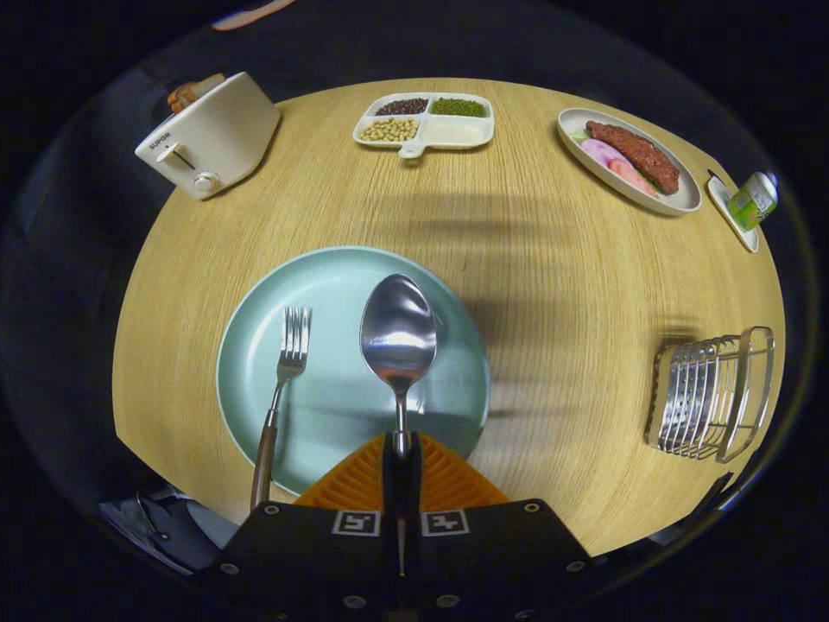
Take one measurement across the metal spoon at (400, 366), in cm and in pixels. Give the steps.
Actual size ≈ 3.2 cm
Edges: (369, 366), (429, 366)
Apparent size = 429 - 369 = 60 px
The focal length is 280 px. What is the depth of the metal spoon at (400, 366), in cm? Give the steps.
Distance = focal length × actual size / apparent size = 280 × 3.2 / 60 = 14.9 cm
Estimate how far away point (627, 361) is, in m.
0.178
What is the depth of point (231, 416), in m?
0.199
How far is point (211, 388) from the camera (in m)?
0.242
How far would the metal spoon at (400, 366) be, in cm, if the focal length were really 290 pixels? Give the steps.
Distance = focal length × actual size / apparent size = 290 × 3.2 / 60 = 15.5 cm
